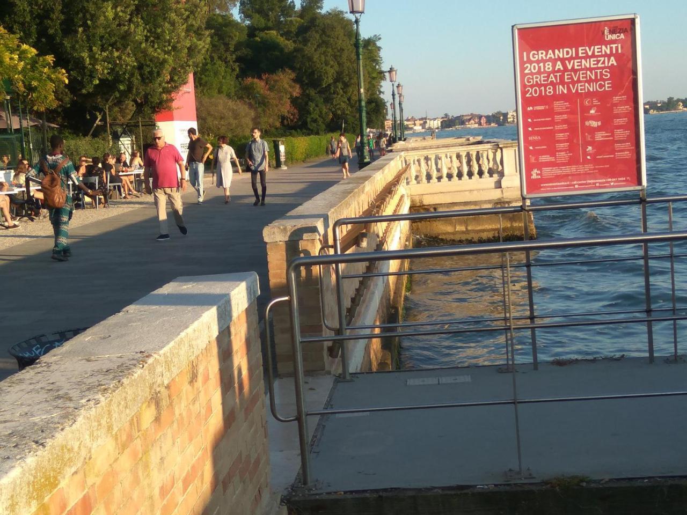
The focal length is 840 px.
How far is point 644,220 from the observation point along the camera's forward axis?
21.1 feet

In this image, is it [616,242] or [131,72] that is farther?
[131,72]

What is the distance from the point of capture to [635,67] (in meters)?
6.08

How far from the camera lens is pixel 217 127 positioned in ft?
164

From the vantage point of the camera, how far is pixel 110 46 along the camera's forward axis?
2856cm

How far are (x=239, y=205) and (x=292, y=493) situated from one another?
1689 centimetres

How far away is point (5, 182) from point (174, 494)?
53.3ft

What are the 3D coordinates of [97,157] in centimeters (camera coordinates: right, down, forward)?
(-657, -266, 2252)

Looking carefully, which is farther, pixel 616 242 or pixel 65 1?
pixel 65 1

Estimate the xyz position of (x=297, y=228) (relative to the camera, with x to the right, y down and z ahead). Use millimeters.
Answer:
(-331, -211, 6074)

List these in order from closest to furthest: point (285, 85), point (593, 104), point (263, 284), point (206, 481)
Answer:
point (206, 481) → point (593, 104) → point (263, 284) → point (285, 85)

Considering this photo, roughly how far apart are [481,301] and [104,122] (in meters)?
22.9

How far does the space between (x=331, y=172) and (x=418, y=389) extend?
32.2m

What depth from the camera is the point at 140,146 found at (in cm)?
3509

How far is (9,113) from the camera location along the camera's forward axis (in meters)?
24.0

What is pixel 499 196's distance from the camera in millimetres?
27688

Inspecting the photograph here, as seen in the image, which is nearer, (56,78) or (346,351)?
(346,351)

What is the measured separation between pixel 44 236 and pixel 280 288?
11586mm

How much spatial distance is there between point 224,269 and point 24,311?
2812mm

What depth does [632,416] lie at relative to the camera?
5129mm

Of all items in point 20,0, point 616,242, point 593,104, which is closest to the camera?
point 616,242

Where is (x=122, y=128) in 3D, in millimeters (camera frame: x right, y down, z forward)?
(-8748, -5113, 33406)

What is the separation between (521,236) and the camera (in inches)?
997
